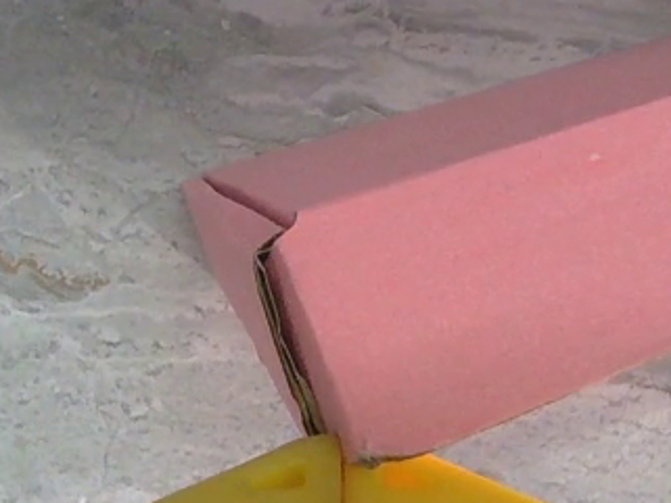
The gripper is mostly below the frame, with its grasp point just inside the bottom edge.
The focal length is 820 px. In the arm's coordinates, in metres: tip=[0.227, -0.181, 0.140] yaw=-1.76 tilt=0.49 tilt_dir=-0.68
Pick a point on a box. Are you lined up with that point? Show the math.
Box: pixel (630, 241)
Spot straight below the gripper: (220, 300)
Offset right in the image ≈ 0.035 m
Offset up in the image ≈ 0.027 m
Image right, in the arm's axes = (cos(yaw), sin(yaw)) = (cos(-1.76), sin(-1.76)) = (-0.188, -0.982)
Image up, in the arm's axes = (-sin(yaw), cos(yaw)) = (0.982, -0.188)
Move = offset right · image right + offset up · image up = 0.035 · (-0.188, -0.982) + 0.027 · (0.982, -0.188) = (0.020, -0.039) m
Target = tip + move = (0.227, -0.181) + (0.020, -0.039) = (0.247, -0.220) m
Length of the move = √(0.020² + (-0.039)²) = 0.044 m
Lined up (within 0.02 m)? 0.044 ≥ 0.02, so no
